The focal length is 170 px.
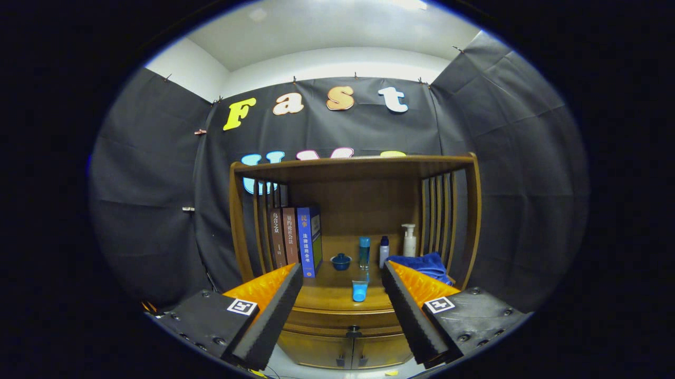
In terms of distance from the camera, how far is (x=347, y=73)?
104.2 cm

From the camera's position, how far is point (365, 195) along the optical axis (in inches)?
26.13

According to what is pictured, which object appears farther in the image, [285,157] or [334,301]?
[285,157]

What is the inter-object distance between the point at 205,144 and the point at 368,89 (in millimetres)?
1405

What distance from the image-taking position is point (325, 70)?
1059 mm

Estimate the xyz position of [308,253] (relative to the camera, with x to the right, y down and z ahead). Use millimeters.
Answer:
(-104, 209, 513)

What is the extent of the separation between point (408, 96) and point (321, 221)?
45.35 inches

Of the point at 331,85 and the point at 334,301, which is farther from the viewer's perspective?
the point at 331,85

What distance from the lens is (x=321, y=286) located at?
456mm

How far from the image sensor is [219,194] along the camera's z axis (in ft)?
3.351

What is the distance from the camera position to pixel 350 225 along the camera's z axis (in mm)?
666

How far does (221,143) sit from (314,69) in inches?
41.04

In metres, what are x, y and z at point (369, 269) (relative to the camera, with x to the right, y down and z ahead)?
(0.105, 0.305, 0.574)

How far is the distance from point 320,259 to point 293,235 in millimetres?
197

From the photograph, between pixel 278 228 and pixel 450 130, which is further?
pixel 450 130

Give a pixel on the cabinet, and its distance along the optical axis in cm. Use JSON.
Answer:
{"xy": [353, 310], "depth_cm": 32.2}

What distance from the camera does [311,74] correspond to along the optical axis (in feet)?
3.491

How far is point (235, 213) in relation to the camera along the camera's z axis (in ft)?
1.149
